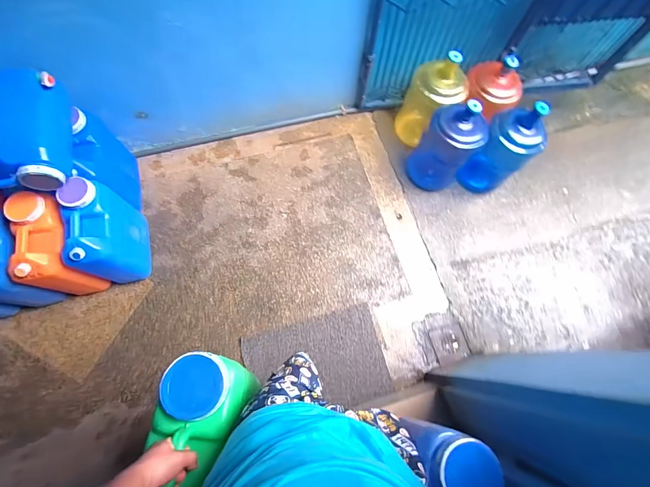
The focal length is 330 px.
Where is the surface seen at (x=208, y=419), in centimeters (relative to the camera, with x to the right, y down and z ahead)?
(-22.5, 34.0, 63.1)

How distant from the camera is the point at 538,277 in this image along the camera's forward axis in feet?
5.24

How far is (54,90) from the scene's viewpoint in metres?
1.18

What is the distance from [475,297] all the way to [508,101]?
3.024 ft

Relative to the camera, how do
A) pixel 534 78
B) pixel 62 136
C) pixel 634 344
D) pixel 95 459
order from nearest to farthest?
pixel 62 136 < pixel 95 459 < pixel 634 344 < pixel 534 78

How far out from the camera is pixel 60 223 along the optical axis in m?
1.23

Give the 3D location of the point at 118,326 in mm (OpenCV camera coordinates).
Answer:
(-932, 374, 1474)

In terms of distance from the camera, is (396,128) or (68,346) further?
(396,128)

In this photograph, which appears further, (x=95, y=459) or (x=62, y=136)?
(x=95, y=459)

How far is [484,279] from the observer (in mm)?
1602

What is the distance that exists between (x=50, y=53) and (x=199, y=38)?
55.5 cm

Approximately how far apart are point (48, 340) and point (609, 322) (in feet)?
8.52

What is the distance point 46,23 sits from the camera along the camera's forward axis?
1.15 meters

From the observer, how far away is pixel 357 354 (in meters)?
1.44

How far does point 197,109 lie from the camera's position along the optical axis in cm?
162.5

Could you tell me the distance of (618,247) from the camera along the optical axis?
170.0 cm

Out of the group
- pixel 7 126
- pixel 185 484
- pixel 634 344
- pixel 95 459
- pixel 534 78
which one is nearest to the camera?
pixel 185 484

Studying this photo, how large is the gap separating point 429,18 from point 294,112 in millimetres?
744

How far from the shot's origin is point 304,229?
5.332 feet

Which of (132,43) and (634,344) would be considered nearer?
(132,43)

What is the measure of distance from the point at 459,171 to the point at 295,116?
90.7cm

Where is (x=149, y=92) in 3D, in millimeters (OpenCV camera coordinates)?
(-801, -686, 1485)

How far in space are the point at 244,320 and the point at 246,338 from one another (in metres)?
0.08
